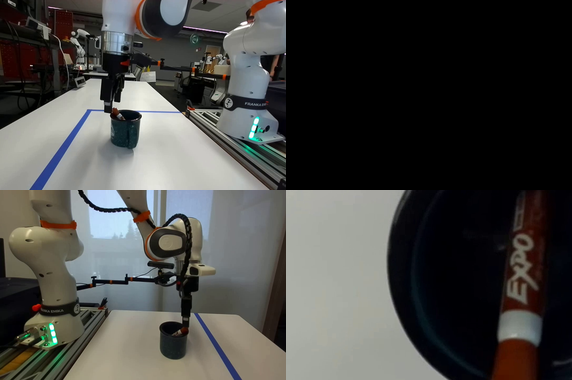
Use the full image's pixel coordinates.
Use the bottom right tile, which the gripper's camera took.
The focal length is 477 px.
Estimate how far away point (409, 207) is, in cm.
16.5
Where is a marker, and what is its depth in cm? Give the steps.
Position in the image: (521, 303)
Endpoints: (501, 301), (544, 305)
Size in the image = sqrt((544 - 501)^2 + (305 - 301)^2) = 43 px
Physical size ≈ 1.7 cm
Distance from the camera = focal length * physical size / size in the image = 477 * 1.7 / 43 = 18.9 cm
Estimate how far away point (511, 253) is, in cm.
19.7
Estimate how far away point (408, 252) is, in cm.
17.1
